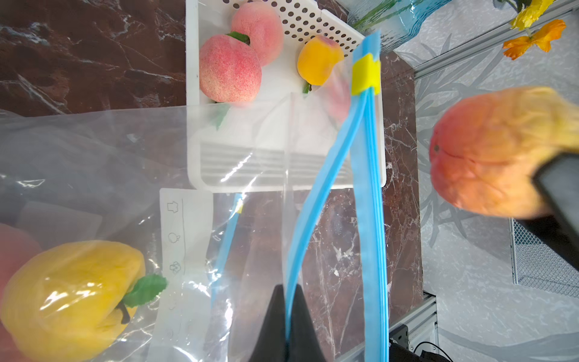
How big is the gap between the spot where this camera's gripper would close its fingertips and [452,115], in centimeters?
12.9

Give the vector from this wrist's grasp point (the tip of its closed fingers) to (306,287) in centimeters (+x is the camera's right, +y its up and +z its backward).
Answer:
(3.1, -12.7, -26.2)

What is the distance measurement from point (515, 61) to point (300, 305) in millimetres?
868

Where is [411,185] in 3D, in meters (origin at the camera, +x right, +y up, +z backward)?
(0.382, -0.016, -0.628)

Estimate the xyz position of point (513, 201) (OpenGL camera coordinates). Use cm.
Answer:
(11.9, -1.1, -10.7)

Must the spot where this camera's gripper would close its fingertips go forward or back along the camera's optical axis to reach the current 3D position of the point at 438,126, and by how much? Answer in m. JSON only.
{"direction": "forward", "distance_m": 0.028}

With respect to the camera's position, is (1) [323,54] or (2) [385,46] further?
(2) [385,46]

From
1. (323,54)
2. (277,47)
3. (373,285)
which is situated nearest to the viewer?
(373,285)

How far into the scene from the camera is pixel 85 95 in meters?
0.206

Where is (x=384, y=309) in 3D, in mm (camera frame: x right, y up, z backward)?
(44, -56, -93)

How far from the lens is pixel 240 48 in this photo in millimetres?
234

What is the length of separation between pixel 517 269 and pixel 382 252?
639mm

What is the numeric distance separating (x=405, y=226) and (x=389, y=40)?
0.455 meters

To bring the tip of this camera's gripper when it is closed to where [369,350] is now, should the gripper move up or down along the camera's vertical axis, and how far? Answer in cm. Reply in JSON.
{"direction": "down", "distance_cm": 3.1}

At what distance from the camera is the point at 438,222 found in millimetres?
685

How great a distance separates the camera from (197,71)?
0.195 metres

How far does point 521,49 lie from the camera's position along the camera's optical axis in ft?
1.306

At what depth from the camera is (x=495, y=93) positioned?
0.107m

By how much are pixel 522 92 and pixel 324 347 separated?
433mm

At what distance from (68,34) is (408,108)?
75.9 centimetres

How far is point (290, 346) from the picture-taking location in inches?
2.52

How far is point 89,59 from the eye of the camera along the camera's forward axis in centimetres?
21.0

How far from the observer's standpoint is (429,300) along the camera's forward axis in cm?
65.7

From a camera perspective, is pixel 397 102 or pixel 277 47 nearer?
pixel 277 47

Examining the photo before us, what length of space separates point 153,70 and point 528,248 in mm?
796

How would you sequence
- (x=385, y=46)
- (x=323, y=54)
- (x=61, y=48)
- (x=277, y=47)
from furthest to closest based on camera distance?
(x=385, y=46), (x=323, y=54), (x=277, y=47), (x=61, y=48)
